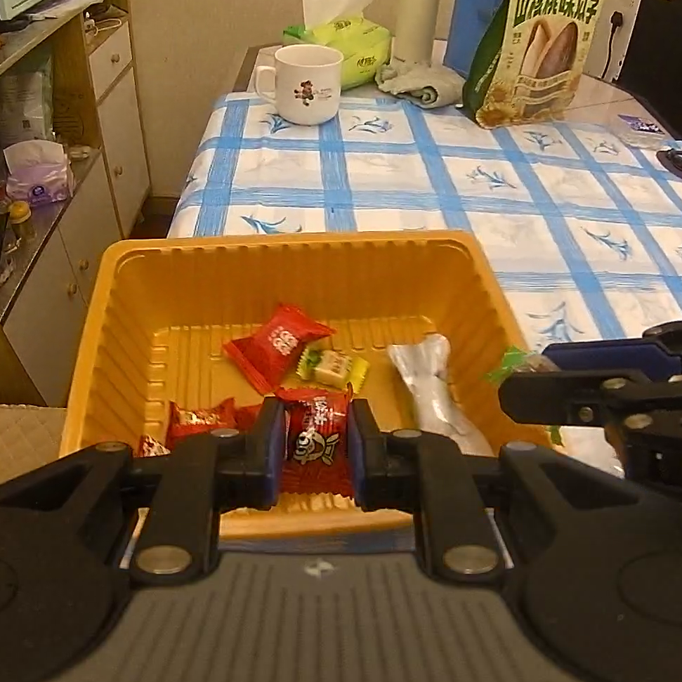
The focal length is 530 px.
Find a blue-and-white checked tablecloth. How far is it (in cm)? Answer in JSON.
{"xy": [543, 189], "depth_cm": 56.6}
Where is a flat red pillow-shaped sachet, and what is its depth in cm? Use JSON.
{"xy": [277, 345], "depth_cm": 35.3}
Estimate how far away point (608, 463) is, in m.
0.318
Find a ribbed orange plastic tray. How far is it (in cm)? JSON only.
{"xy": [107, 330], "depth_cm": 31.0}
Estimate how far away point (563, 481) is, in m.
0.081
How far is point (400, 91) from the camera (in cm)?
69.1
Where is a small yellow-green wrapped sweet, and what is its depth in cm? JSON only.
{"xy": [335, 369], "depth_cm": 35.5}
